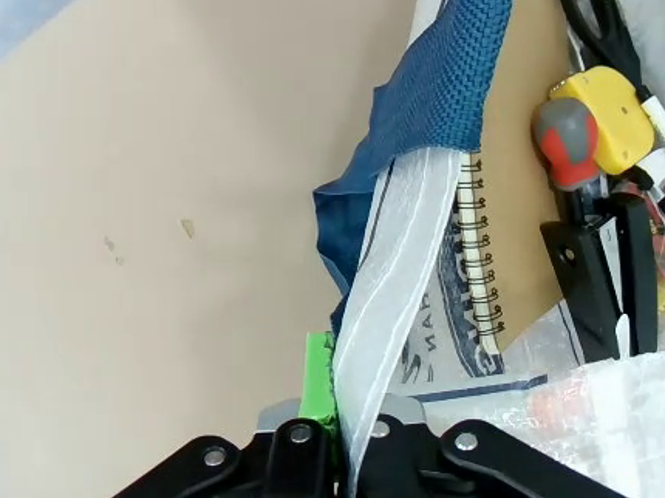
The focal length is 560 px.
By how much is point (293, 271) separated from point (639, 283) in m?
0.21

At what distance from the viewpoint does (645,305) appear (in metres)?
0.27

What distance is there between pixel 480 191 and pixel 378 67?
0.14 metres

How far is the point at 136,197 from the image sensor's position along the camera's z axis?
36.0 cm

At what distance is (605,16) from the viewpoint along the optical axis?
10.75 inches

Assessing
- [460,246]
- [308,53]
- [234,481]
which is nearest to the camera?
[234,481]

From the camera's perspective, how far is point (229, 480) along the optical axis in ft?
0.33

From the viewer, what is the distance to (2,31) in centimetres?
131.6

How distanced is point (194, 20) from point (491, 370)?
285 millimetres

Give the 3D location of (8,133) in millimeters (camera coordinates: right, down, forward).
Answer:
(-244, -83, 366)

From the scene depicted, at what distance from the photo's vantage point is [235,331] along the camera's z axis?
1.183 feet

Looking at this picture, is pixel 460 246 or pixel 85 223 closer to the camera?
pixel 460 246

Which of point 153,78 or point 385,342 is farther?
point 153,78

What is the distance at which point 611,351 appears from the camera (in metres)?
0.28

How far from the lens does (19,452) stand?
38.7 cm

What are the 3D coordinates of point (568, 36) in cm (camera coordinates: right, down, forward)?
(13.9, -12.5, 29.4)

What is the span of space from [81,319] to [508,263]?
0.951ft

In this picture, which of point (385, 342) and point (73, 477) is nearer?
point (385, 342)

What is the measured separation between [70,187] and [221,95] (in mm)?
127

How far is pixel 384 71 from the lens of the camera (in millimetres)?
340

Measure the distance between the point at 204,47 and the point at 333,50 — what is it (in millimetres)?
86

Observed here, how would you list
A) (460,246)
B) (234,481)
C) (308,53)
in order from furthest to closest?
1. (308,53)
2. (460,246)
3. (234,481)

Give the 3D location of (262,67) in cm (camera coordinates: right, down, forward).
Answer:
(-4.6, -11.6, 34.6)
